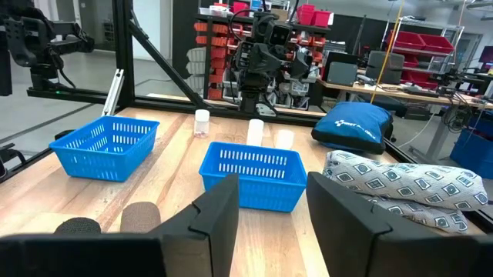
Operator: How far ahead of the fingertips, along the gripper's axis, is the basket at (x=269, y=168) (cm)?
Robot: 29.7 cm ahead.
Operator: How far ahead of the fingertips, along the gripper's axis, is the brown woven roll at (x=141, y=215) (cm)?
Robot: 14.1 cm ahead.
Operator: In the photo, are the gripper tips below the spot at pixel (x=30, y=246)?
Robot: No.
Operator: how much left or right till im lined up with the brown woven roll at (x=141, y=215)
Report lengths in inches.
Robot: Estimate: 5.2 in to the left.
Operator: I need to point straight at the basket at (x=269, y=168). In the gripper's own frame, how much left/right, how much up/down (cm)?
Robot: You'd move 2.9 cm to the right and 14.5 cm down.
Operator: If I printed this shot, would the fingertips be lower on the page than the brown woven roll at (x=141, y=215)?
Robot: No.
